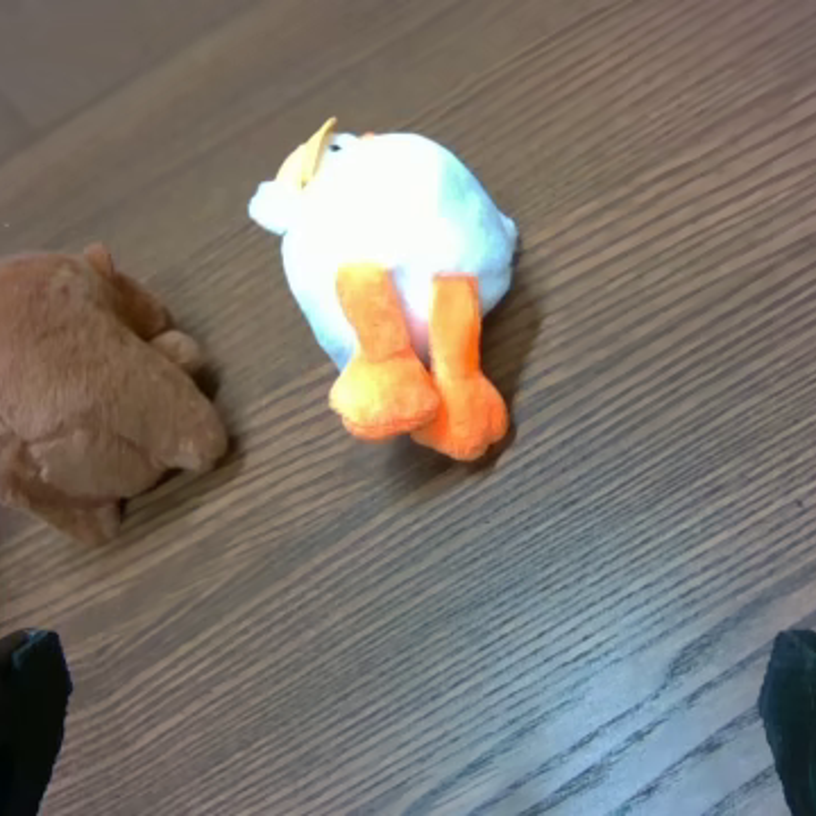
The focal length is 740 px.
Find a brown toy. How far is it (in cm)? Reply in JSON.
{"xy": [80, 409], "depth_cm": 24.2}
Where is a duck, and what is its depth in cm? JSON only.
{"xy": [388, 223], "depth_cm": 22.7}
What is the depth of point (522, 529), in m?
0.226
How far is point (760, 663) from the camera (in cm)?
18.2
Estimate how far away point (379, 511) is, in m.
0.250
